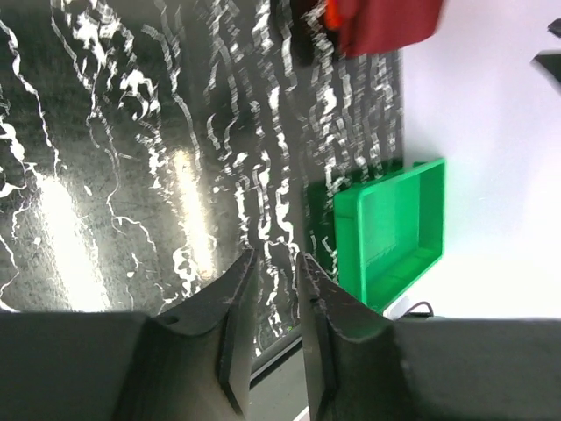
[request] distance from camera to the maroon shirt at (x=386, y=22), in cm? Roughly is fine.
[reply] The depth is 49 centimetres.
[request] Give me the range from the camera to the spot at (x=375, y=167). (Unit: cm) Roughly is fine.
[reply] Its depth is about 68 centimetres.
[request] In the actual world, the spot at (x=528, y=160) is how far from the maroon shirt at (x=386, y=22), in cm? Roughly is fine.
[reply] The distance is about 43 centimetres.
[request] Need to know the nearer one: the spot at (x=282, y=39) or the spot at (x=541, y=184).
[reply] The nearer one is the spot at (x=282, y=39).
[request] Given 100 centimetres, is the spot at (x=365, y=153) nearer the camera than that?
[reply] Yes
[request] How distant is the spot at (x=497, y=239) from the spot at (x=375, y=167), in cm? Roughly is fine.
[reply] Around 35 centimetres, point to point.
